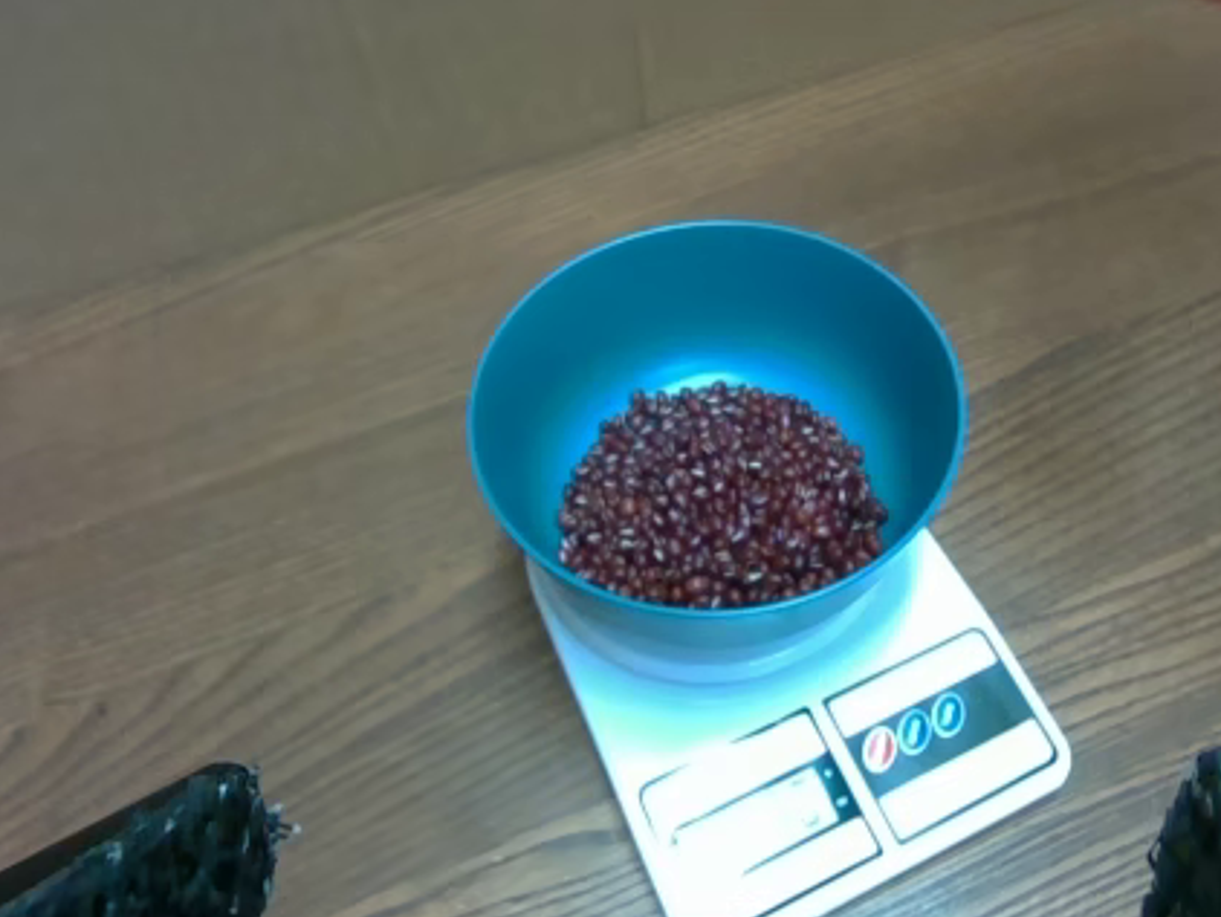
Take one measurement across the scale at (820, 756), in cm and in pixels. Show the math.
Actual span ~ 15.1 cm
Edge pixels: (609, 773), (985, 615)
Span in the image = sqrt((985 - 609)**2 + (773 - 615)**2) = 408 px
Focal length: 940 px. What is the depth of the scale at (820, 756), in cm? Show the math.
Distance from the camera = focal length * actual span / span in the image = 940 * 15.1 / 408 = 34.8 cm
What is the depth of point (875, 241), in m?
0.507
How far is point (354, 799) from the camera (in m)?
0.346
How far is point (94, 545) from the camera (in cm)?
41.2
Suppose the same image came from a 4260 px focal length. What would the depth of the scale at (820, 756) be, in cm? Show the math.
Distance from the camera = focal length * actual span / span in the image = 4260 * 15.1 / 408 = 157.7 cm
